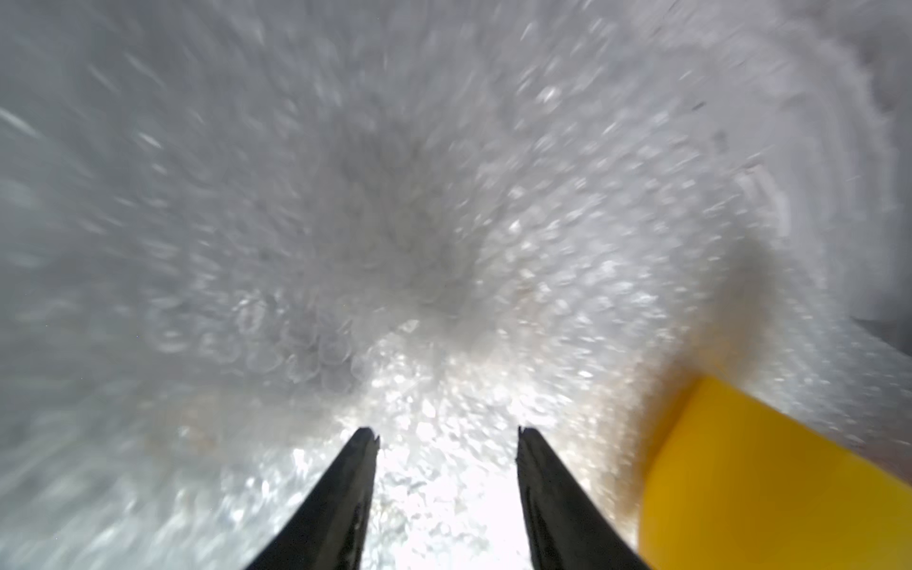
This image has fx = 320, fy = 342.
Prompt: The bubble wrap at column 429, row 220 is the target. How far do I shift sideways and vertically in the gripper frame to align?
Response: It's 0.7 cm left and 5.6 cm up in the gripper's frame.

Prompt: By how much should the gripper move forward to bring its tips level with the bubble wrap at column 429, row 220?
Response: 3.7 cm in the pointing direction.

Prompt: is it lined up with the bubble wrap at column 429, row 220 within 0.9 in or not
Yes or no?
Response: no

